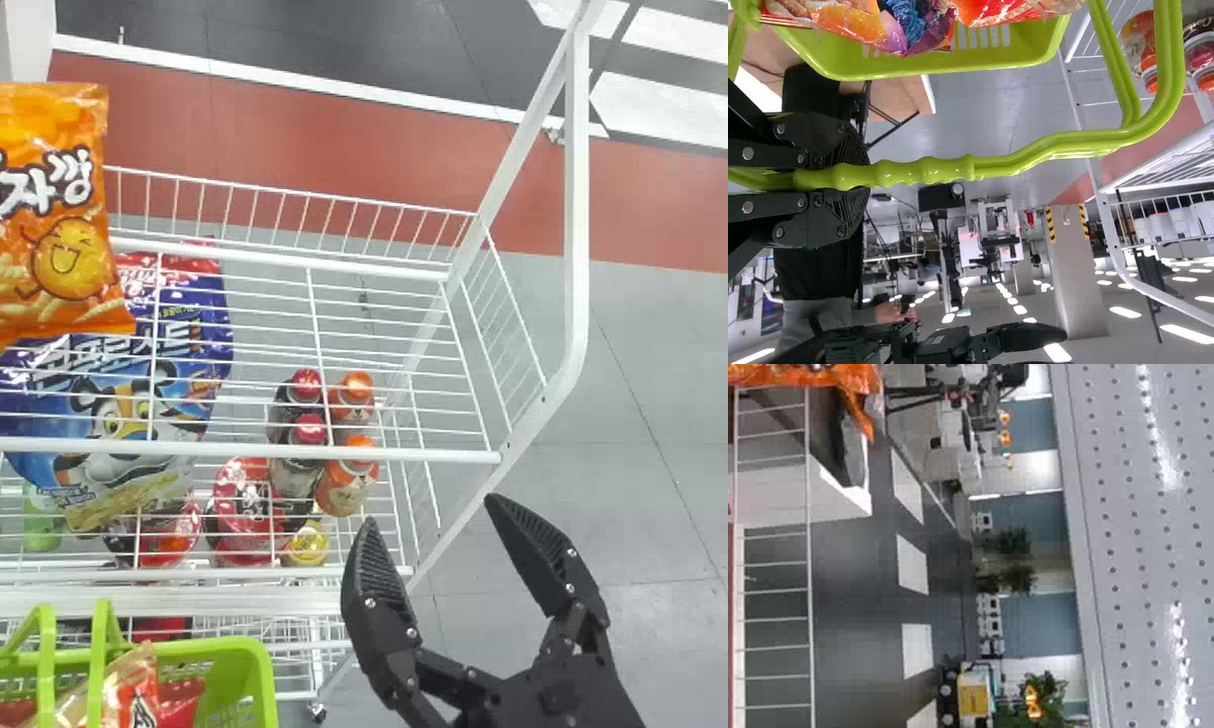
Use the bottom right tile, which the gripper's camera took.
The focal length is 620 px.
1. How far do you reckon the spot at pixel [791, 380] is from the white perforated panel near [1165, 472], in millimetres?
358 millimetres
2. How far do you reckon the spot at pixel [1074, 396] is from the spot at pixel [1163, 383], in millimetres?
81 millimetres
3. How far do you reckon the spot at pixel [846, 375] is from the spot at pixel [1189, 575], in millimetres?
368 millimetres
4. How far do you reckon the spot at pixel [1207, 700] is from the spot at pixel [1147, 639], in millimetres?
66 millimetres
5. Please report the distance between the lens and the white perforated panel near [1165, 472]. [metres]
0.570 metres
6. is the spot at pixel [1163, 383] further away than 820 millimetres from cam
nope
